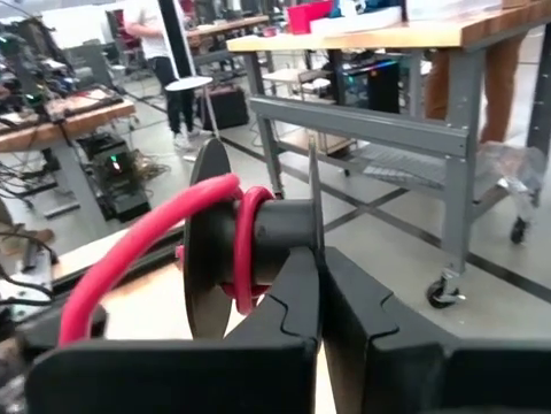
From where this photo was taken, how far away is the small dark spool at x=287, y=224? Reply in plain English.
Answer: About 0.12 m from the camera.
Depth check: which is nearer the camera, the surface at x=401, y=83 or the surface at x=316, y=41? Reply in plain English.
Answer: The surface at x=316, y=41 is nearer.
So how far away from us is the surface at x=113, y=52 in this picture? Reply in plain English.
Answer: Roughly 5.10 m.
